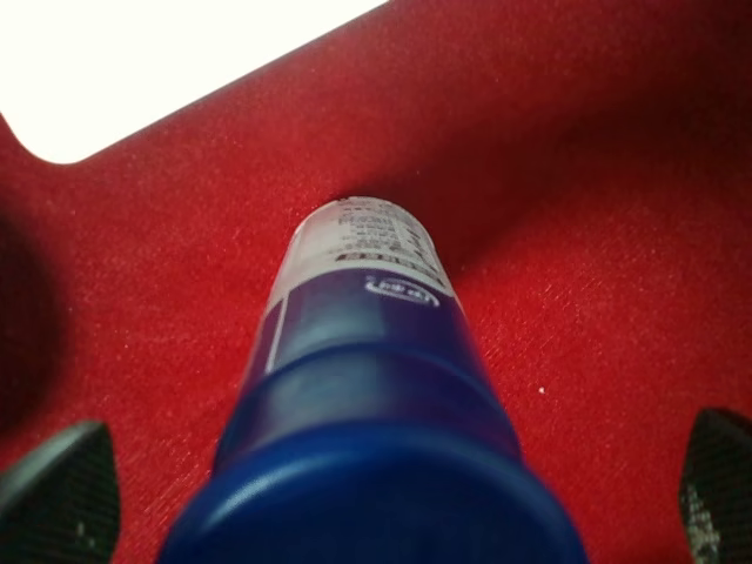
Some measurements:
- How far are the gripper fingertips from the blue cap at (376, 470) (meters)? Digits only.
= 0.054
